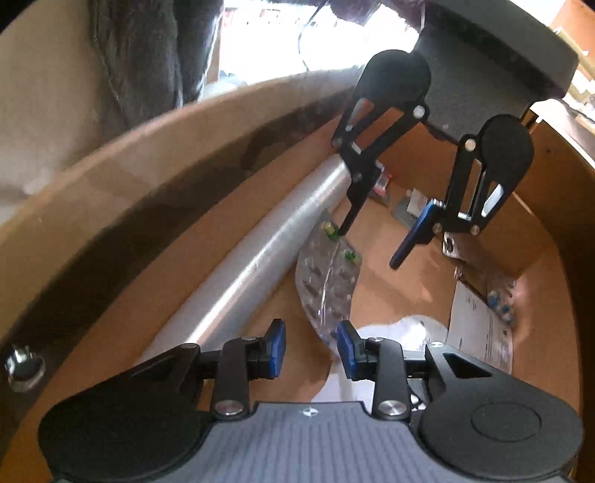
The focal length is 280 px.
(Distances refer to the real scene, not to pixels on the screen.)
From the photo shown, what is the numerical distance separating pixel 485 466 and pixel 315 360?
17.3cm

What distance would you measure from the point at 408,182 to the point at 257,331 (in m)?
0.270

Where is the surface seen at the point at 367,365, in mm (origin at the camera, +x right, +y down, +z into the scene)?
(21, 39, 94)

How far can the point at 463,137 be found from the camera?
0.148 meters

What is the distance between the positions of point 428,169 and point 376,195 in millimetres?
80

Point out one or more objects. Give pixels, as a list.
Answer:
- thin dark cable (312, 18)

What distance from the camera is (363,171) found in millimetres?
199

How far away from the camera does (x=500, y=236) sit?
28.3 centimetres

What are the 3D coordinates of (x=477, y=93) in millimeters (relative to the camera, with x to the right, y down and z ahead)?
(101, -100, 121)

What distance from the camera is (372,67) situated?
0.138 metres

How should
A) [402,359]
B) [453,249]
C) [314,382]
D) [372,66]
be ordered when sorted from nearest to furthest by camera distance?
[402,359], [372,66], [314,382], [453,249]

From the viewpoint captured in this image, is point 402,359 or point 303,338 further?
point 303,338

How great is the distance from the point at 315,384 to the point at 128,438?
16.9 cm

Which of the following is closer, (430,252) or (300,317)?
(300,317)

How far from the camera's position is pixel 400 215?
1.026 ft

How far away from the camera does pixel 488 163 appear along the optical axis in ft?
0.479

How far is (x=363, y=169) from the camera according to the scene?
19.9 cm

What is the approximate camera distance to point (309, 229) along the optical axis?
0.709 feet
